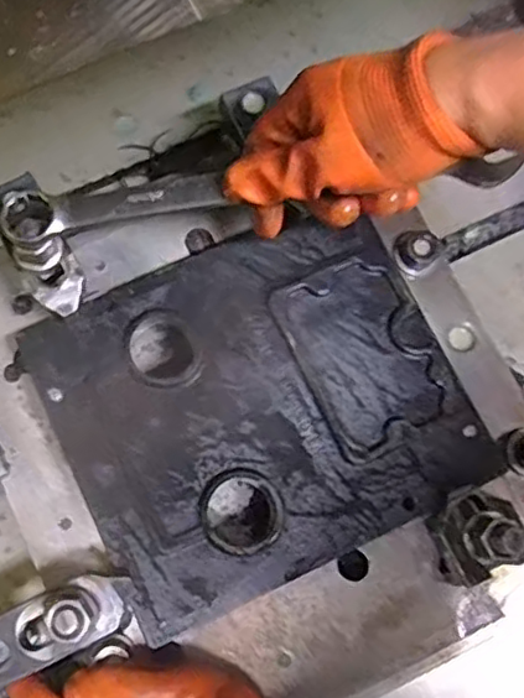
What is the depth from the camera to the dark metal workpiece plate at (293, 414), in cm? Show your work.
Opposite edges: (78, 489), (428, 320)
True size across the view ≈ 24.6 cm
Size in the image = √((428 - 78)² + (489 - 320)²) = 389 px
Focal length ≈ 740 px
Distance from the camera = focal length · true size / size in the image = 740 · 24.6 / 389 = 46.8 cm
